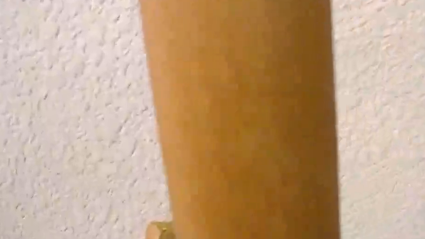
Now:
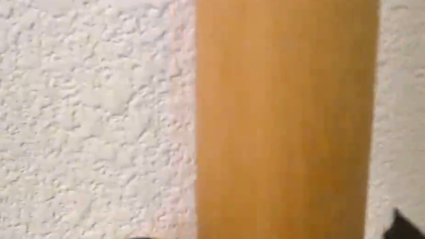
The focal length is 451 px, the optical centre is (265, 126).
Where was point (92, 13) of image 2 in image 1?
[81, 82]
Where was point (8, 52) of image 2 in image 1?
[35, 117]
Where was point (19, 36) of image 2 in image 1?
[39, 106]
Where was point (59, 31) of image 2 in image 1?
[63, 98]
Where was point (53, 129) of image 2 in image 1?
[75, 161]
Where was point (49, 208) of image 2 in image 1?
[84, 214]
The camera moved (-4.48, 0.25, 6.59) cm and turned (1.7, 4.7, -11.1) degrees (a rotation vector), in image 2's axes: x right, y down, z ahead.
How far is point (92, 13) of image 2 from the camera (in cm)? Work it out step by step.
Same point in image 1: (81, 82)
Lens distortion: small
Without the rotation = (81, 82) rotated by (-1.7, -4.7, 11.1) degrees = (48, 55)
Disparity in x = 48 - 92 = -44 px
Pixels from centre = 48 - 265 = -217 px
Depth = (focal length · move right - pixels from centre · move ahead) / disparity = (451 · (-4.48) - (-217) · 6.59) / (-44) = (-2020.48 - (-1430.03)) / (-44) = -590.45 / (-44) = 13.4 cm
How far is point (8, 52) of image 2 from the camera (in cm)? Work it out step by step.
Same point in image 1: (35, 117)
Lens distortion: too large to triangulate
Estimated depth ≈ 14.1 cm
